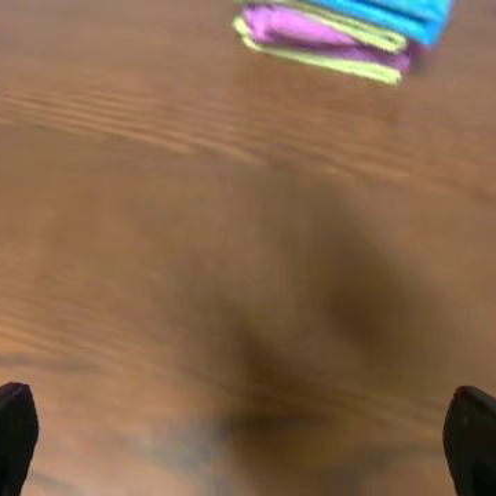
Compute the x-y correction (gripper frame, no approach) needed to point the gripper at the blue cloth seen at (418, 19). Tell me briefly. You'd move 150mm to the right and 81mm up.
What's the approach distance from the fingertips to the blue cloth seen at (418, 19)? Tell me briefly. That'd be 343mm.
